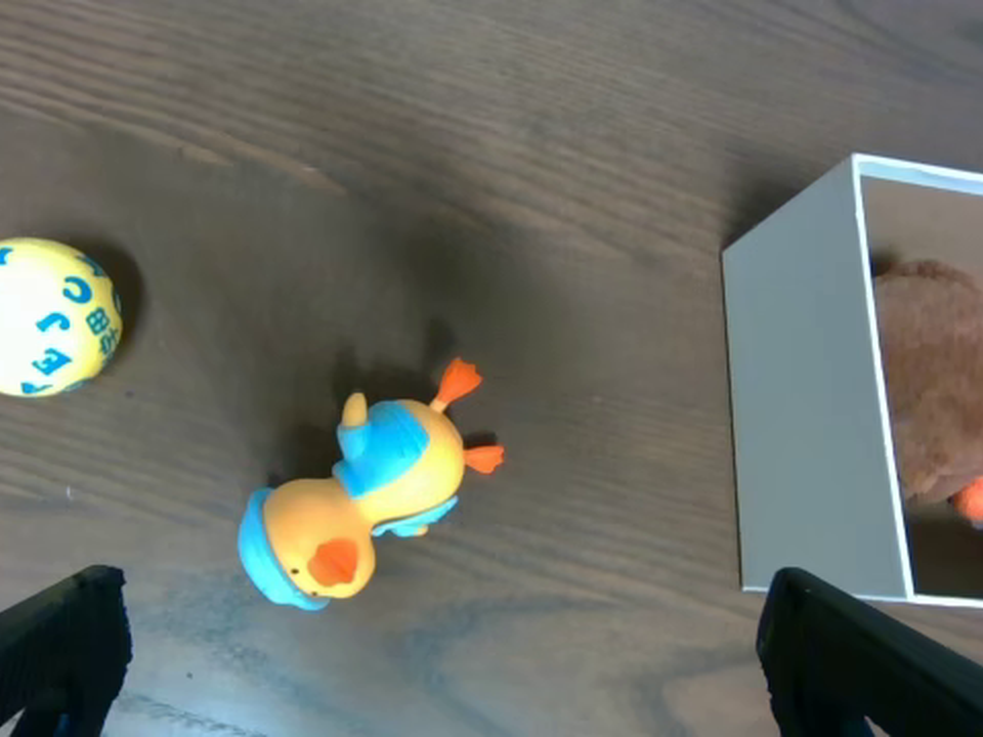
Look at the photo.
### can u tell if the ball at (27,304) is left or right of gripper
left

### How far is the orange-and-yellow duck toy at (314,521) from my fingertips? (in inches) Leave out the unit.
6.7

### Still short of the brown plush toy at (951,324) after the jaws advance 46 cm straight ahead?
no

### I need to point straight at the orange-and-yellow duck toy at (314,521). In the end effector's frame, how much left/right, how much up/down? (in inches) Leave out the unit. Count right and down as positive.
-1.8, 3.7

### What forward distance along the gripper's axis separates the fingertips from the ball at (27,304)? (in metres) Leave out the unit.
0.162

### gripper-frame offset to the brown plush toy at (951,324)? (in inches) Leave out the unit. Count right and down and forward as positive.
9.0, 1.5, 8.0

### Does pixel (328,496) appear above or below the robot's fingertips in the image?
above

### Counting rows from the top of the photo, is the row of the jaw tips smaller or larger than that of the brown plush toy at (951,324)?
larger

